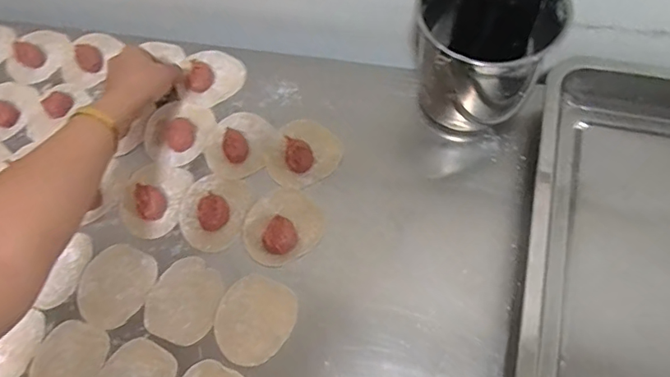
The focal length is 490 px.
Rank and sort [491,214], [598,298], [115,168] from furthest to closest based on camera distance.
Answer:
[598,298]
[115,168]
[491,214]

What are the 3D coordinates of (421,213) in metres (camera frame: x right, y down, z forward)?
(0.089, 0.026, 0.511)

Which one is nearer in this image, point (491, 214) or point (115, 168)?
point (491, 214)

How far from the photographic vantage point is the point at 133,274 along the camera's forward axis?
1.635ft

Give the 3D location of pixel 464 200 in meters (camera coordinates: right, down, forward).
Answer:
(0.134, 0.013, 0.511)

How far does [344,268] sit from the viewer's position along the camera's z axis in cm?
49.0

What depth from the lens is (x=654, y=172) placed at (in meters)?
0.809

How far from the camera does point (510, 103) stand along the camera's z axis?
0.513 m

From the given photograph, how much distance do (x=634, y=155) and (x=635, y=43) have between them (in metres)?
0.339

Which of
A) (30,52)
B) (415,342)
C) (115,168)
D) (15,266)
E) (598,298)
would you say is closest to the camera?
(15,266)

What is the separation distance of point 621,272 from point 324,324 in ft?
2.179

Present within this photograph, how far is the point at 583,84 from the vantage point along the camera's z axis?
51.7 centimetres

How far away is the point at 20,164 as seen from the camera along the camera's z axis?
0.364 m

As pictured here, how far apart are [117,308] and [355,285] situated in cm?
24.1

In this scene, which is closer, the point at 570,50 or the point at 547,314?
the point at 547,314

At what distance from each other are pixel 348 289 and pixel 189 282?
161 mm

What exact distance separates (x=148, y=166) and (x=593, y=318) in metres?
0.825

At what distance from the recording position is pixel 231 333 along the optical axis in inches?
18.32

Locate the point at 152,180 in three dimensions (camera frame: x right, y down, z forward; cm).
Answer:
(-20.3, -0.9, 53.9)

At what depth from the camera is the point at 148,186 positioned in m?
0.524

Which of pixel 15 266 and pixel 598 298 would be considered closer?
pixel 15 266

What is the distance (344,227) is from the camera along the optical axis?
0.511m

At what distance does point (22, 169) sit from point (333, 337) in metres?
0.296
